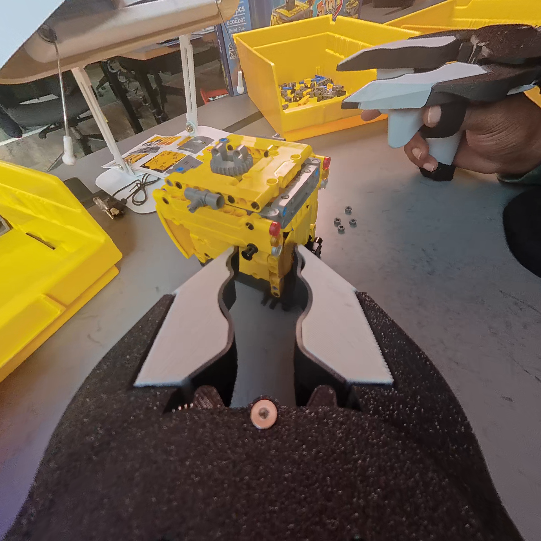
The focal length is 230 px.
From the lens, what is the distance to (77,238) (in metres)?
0.226

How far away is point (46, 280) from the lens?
0.566 ft

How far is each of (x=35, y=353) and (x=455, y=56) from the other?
462 mm

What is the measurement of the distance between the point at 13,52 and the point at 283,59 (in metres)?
0.504

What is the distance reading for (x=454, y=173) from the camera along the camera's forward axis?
0.927 feet

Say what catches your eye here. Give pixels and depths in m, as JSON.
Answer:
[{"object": "yellow brick-built model", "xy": [243, 199], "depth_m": 0.123}]

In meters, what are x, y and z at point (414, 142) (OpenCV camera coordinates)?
(0.160, -0.143, 0.252)

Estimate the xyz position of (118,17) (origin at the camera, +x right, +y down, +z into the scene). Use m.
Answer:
(-0.136, -0.226, 0.203)

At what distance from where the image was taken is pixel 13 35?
0.155m

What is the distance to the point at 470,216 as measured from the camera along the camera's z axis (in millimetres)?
239

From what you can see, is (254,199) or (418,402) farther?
(254,199)

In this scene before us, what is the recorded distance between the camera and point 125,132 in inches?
87.94

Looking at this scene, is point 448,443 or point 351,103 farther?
point 351,103

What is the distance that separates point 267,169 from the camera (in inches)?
5.33

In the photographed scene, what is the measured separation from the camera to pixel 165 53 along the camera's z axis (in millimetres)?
1337

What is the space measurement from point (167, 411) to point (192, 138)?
0.442 metres

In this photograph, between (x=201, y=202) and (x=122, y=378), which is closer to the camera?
(x=122, y=378)

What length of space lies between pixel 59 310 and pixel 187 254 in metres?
0.109
